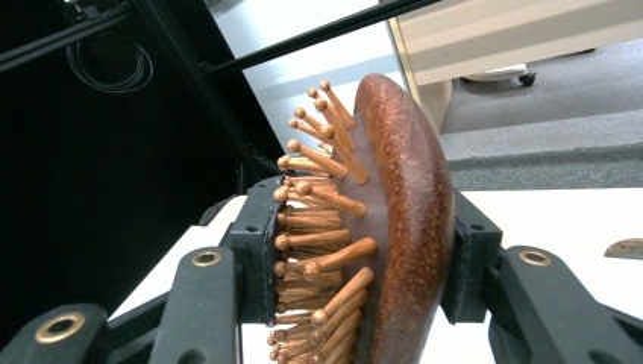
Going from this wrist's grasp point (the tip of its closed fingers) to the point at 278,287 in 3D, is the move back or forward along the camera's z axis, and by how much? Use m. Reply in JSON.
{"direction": "back", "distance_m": 0.023}

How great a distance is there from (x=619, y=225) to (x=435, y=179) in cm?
31.7

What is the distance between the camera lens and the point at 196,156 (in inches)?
57.95

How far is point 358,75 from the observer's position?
1.345m

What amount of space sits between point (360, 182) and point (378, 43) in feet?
4.158

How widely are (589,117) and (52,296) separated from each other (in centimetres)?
201.2

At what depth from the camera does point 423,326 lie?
2.70 inches

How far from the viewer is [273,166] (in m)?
1.523

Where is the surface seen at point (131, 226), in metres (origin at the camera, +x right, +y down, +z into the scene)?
(-0.741, 0.178, 1.282)

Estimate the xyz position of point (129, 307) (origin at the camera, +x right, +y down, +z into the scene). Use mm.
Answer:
(-255, 168, 437)

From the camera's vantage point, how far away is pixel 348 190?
0.096 meters

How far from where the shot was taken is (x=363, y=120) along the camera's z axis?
9.9 centimetres

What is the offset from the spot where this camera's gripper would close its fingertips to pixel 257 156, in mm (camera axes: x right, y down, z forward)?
(-302, -119, 1406)

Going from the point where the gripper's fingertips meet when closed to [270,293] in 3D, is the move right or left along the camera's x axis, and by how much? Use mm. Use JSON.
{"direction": "left", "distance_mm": 22}

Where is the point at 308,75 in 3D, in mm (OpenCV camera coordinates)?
(-53, -465, 1440)

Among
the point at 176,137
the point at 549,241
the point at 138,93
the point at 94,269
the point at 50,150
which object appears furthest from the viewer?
the point at 176,137

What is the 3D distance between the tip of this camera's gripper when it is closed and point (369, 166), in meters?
0.025

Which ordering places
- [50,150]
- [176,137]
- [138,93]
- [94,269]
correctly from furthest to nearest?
1. [176,137]
2. [138,93]
3. [94,269]
4. [50,150]

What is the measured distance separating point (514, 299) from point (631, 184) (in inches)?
49.63

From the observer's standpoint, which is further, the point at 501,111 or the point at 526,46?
the point at 501,111

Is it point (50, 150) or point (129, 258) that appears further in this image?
point (129, 258)

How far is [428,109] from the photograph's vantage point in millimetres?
1426

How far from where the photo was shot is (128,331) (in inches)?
2.62

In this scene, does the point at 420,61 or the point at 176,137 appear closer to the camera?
the point at 420,61

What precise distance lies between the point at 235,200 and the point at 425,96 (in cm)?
106.4

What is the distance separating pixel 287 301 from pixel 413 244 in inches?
1.71

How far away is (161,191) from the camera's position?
1371mm
